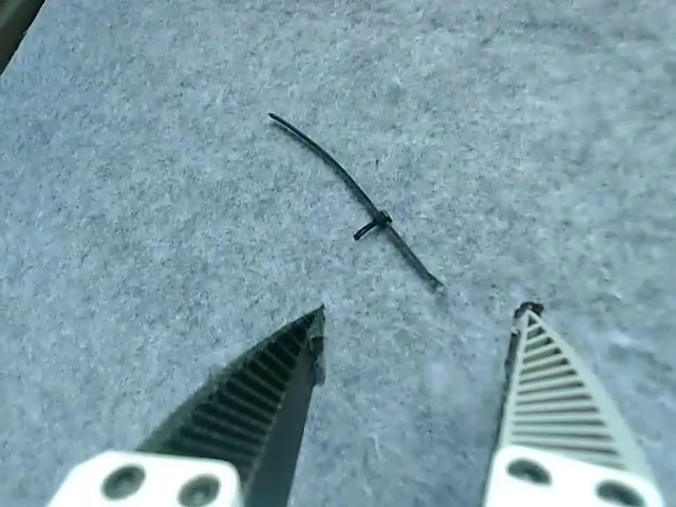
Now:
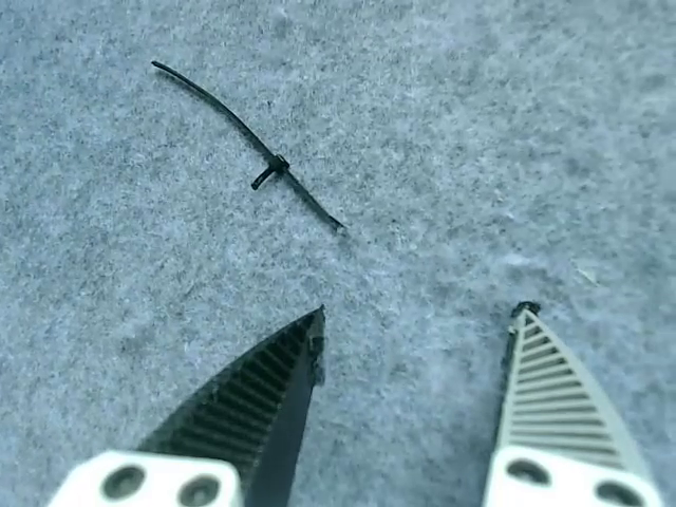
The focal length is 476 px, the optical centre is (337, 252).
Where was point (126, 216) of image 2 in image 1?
[227, 250]
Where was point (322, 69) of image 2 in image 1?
[432, 135]
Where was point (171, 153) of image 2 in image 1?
[277, 197]
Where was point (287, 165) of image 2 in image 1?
[390, 220]
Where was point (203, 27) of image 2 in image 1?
[319, 88]
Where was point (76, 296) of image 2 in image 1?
[171, 319]
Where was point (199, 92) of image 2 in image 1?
[310, 144]
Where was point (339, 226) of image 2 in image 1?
[438, 285]
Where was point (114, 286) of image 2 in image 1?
[208, 314]
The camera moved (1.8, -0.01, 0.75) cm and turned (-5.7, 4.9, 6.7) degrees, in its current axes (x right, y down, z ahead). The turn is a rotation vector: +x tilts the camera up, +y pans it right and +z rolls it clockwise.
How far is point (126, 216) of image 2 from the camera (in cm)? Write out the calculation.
In image 1: (227, 250)
Lens distortion: small
Corrected for the turn = (227, 250) rotated by (5.7, -4.9, -6.7) degrees = (180, 218)
Parallax in x = 180 − 126 = 54 px
Pixels from centre = 180 − 337 = -157 px
Depth = (focal length × move right − pixels from centre × move ahead) / parallax = (476 × 1.8 − (-157) × 0.75) / 54 = (856.8 − (-117.75)) / 54 = 974.55 / 54 = 18.0 cm
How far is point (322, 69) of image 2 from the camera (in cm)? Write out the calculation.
In image 1: (432, 135)
Lens distortion: small
Corrected for the turn = (432, 135) rotated by (5.7, -4.9, -6.7) degrees = (375, 77)
Parallax in x = 375 − 322 = 53 px
Pixels from centre = 375 − 337 = 38 px
Depth = (focal length × move right − pixels from centre × move ahead) / parallax = (476 × 1.8 − 38 × 0.75) / 53 = (856.8 − 28.5) / 53 = 828.3 / 53 = 15.6 cm
